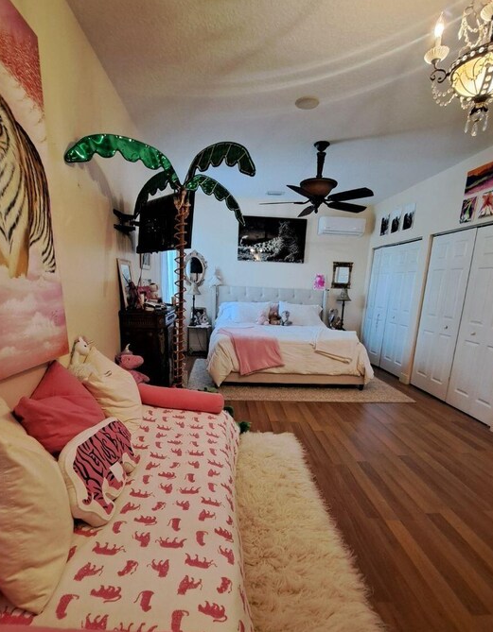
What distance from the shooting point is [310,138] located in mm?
3110

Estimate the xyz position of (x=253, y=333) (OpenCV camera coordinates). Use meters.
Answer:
(0.09, 0.25, 3.89)

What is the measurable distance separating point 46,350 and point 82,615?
3.39 feet

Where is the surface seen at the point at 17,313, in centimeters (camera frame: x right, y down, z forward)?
(-90, 0, 120)

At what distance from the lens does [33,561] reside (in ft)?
2.49

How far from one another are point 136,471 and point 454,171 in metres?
4.41

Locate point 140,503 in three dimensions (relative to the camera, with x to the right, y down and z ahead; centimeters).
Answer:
(-42, 75, 113)

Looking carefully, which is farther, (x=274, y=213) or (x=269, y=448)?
(x=274, y=213)

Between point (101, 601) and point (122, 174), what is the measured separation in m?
2.81

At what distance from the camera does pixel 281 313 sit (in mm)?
5011

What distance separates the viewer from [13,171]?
4.05ft

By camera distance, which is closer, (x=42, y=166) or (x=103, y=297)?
(x=42, y=166)

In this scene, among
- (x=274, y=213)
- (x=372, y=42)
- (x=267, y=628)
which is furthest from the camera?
(x=274, y=213)

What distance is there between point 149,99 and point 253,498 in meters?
3.04

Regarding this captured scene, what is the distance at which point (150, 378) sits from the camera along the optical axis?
257cm

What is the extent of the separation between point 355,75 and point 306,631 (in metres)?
3.07

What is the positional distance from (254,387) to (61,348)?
253 cm

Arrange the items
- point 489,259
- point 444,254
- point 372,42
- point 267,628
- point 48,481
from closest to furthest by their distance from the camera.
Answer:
point 48,481, point 267,628, point 372,42, point 489,259, point 444,254

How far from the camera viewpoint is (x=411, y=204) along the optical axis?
14.5 feet

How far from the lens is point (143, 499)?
1.15 metres

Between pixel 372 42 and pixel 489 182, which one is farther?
pixel 489 182

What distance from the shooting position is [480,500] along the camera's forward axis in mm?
1827

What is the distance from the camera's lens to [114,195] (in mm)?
2487
